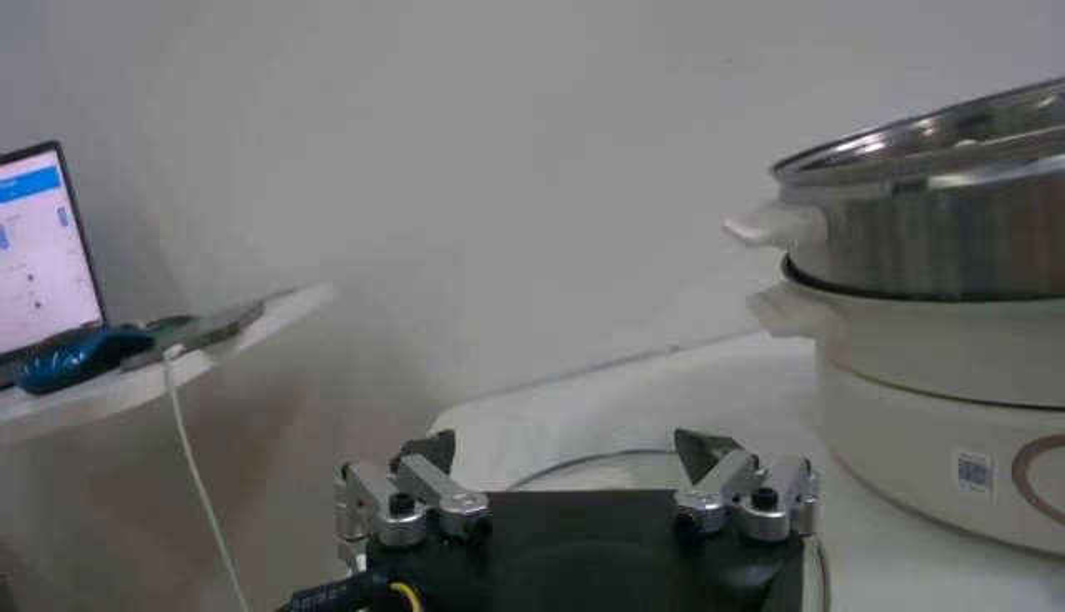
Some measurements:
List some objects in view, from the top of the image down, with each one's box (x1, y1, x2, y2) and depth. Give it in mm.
stainless steel steamer pot: [726, 78, 1065, 301]; 245 mm
white electric cooker: [726, 80, 1065, 555]; 269 mm
laptop: [0, 141, 106, 387]; 665 mm
blue computer mouse: [15, 328, 155, 396]; 399 mm

